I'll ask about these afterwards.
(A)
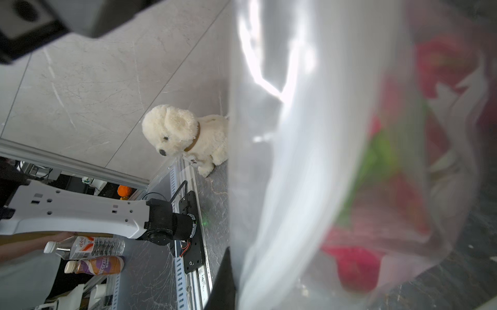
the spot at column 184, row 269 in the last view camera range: 0.445 metres
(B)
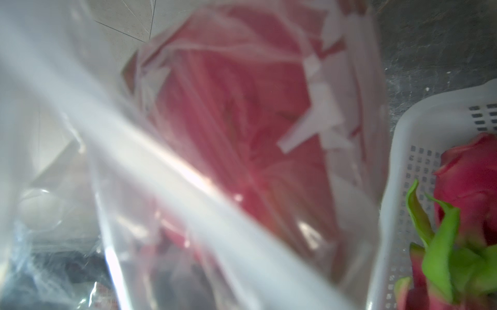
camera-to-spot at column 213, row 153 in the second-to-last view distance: 0.473 metres
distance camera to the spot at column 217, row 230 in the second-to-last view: 0.431 metres
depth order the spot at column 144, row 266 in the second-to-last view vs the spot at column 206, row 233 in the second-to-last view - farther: the spot at column 144, row 266 in the second-to-last view
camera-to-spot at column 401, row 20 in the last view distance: 0.320 metres
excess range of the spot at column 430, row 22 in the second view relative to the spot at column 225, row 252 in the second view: 0.144 metres
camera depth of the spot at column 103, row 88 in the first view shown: 0.476 metres
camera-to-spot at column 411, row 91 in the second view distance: 0.292 metres
